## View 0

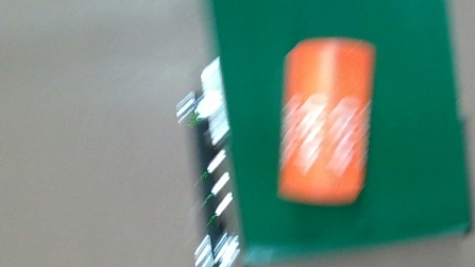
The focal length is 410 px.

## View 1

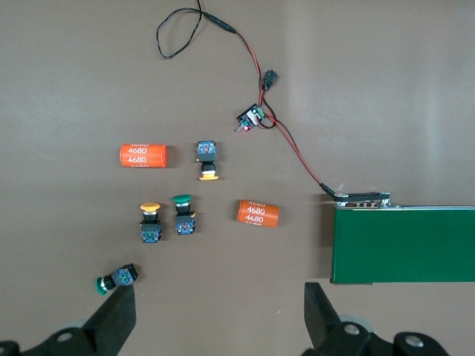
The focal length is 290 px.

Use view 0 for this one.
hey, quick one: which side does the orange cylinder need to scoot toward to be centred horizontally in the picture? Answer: left
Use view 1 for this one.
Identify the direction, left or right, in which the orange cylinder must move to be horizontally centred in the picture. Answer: right
